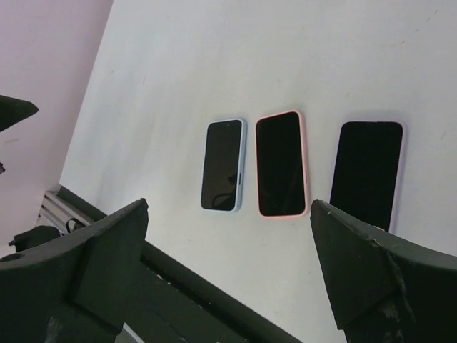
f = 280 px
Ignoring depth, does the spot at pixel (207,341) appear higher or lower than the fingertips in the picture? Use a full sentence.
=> In the picture, the spot at pixel (207,341) appears lower than the fingertips.
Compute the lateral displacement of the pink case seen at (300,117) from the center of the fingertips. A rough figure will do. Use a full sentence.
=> The TCP must translate sideways to align with the pink case seen at (300,117), by 10 cm to the right.
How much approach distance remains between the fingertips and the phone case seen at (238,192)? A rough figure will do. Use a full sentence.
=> The forward distance from the fingertips along the gripper's axis to the phone case seen at (238,192) is 17 cm.
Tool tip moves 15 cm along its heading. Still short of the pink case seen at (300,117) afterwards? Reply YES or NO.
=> YES
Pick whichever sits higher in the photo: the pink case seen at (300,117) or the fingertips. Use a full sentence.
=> In the photo, the pink case seen at (300,117) appears higher than the fingertips.
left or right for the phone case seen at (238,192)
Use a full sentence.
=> To bring the tool in line with the phone case seen at (238,192), nudge it right.
